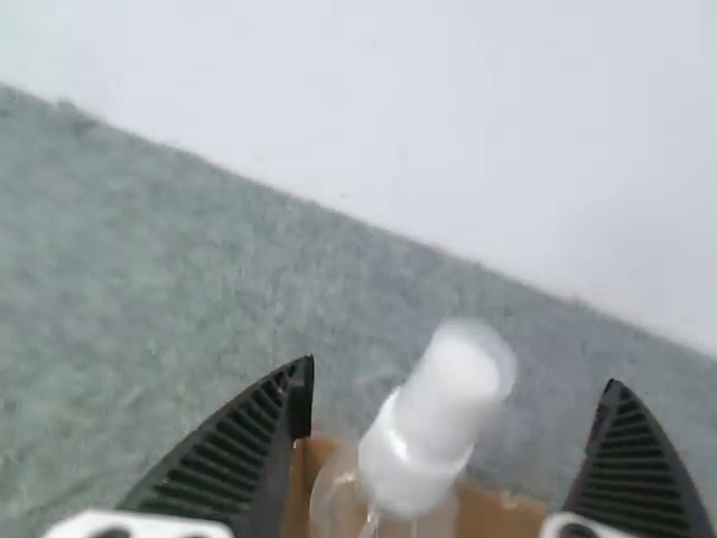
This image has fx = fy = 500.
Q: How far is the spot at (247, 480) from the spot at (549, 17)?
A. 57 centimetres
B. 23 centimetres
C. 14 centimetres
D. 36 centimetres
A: D.
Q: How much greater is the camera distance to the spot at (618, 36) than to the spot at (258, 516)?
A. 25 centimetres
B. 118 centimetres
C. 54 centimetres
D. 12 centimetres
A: A.
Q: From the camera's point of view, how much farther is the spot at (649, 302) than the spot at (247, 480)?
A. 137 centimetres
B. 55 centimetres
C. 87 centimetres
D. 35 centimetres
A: D.
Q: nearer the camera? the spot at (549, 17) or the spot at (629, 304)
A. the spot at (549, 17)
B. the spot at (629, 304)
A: A.
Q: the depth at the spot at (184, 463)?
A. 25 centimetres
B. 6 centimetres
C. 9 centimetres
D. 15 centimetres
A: C.
